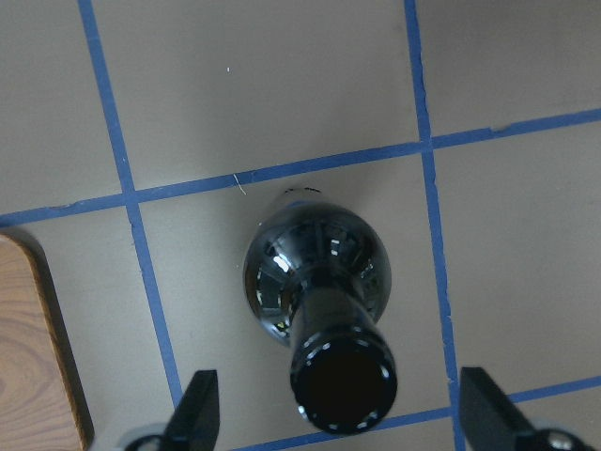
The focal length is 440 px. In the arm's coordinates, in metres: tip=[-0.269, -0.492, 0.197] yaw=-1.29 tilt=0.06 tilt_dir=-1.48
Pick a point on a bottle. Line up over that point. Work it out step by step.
Bottle: pixel (315, 265)
Spot straight below the gripper: (304, 265)
Gap right in the image ≈ -0.004 m
Gap up in the image ≈ 0.038 m
Image right, in the arm's axes = (cos(yaw), sin(yaw)) = (cos(-1.29), sin(-1.29)) = (0.277, -0.961)
Image up, in the arm's axes = (-sin(yaw), cos(yaw)) = (0.961, 0.277)
Move = gap right × image right + gap up × image up = -0.004 × (0.277, -0.961) + 0.038 × (0.961, 0.277) = (0.035, 0.014) m
Goal = tip + move = (-0.269, -0.492) + (0.035, 0.014) = (-0.234, -0.478) m
Length of the move = √(0.035² + 0.014²) = 0.038 m
Lined up already (within 0.02 m)? 0.038 ≥ 0.02, so no
